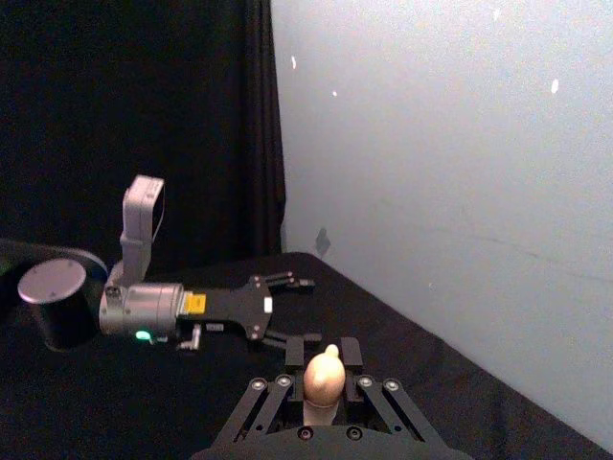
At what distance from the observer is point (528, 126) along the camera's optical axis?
0.415 metres

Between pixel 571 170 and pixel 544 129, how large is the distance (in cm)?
5.2

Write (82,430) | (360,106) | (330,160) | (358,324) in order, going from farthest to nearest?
1. (330,160)
2. (360,106)
3. (358,324)
4. (82,430)

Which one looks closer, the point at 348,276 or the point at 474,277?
the point at 474,277

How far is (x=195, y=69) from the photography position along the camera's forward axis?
902 millimetres

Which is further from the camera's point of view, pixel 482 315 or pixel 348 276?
pixel 348 276

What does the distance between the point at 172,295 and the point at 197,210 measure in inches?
24.49

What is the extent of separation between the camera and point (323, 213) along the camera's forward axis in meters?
0.861

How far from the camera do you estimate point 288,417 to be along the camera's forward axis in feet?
0.426

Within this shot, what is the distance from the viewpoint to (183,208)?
96.4 centimetres

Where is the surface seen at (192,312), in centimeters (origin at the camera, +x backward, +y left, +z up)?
(-39.0, 11.6, -8.6)

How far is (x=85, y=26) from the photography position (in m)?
0.779

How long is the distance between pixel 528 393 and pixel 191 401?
1.349 ft

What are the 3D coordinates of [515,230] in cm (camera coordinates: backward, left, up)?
(-44.6, -25.1, 0.0)

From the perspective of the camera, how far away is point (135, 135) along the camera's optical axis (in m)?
0.872

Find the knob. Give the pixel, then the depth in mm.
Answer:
[325, 379], 139 mm

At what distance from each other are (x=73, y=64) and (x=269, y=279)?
2.274 ft

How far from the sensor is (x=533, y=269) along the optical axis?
1.417ft
